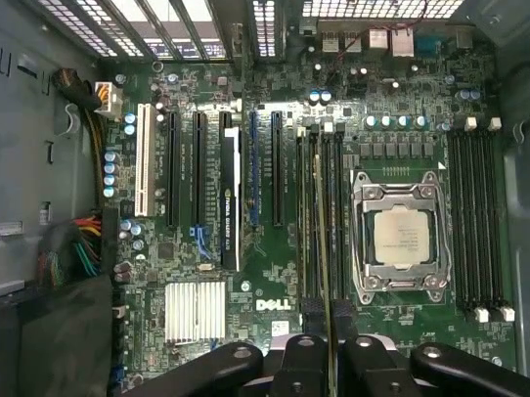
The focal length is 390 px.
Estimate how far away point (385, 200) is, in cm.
30.6
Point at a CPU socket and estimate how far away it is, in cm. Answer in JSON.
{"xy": [398, 231], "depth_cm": 30.2}
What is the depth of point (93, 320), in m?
0.242
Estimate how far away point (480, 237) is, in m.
0.309
